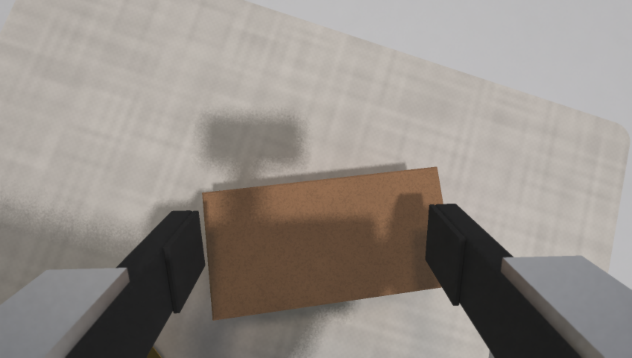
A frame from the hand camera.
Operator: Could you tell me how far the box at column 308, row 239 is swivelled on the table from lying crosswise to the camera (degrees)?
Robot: 7 degrees
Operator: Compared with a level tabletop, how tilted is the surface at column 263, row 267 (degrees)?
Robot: 0 degrees
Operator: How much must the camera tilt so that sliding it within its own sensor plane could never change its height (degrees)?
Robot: 9 degrees
